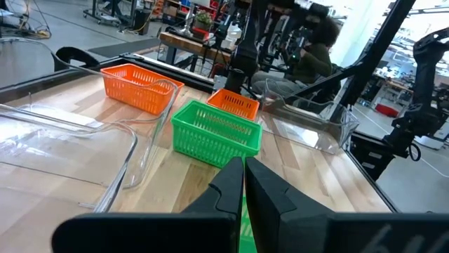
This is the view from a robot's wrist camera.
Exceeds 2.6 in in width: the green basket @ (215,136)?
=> yes
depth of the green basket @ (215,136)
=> ~0.370 m
